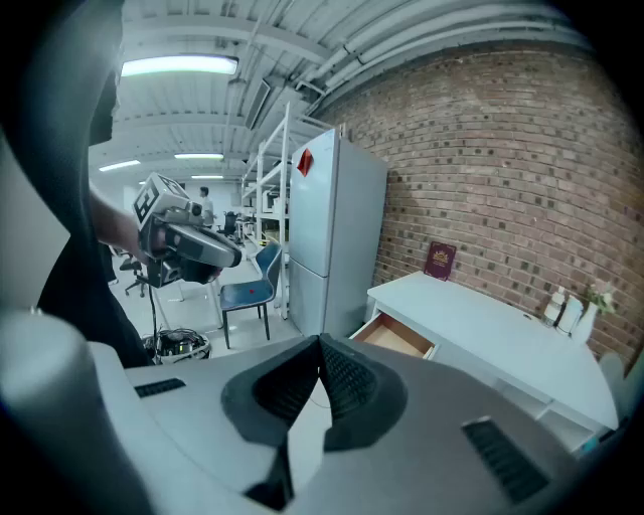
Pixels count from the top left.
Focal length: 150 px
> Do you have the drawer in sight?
Yes.
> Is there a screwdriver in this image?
No.
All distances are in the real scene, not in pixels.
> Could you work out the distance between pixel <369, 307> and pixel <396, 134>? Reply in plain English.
About 57.7 in.
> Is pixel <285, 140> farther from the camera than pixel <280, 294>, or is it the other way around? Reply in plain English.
Pixel <280, 294> sits farther back.
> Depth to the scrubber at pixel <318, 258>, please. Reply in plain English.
I can't tell, because I don't see any scrubber.
